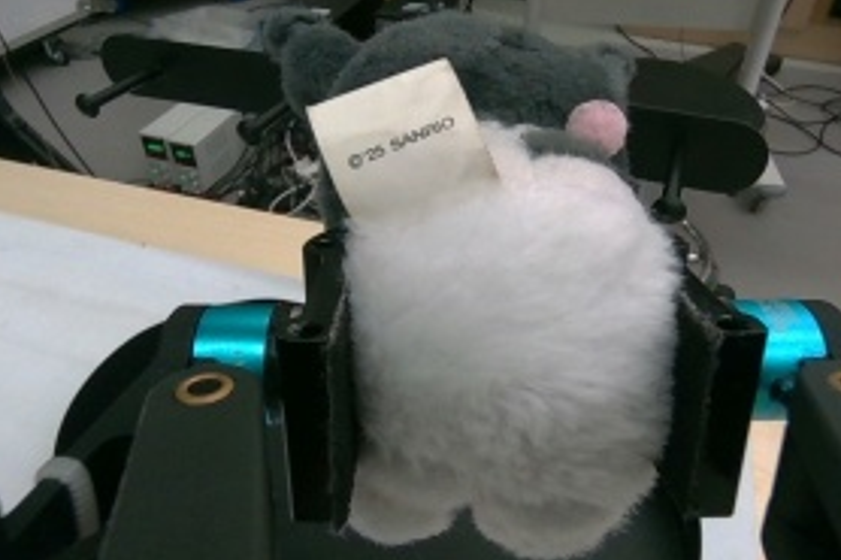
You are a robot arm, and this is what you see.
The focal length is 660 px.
[request] I'm curious how wide the paper tag seen at column 403, row 140 is. (in centimeters) Format: JSON
[reply] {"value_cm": 2.1}
[request] depth of the paper tag seen at column 403, row 140
(in centimeters) Format: JSON
[reply] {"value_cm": 9.0}
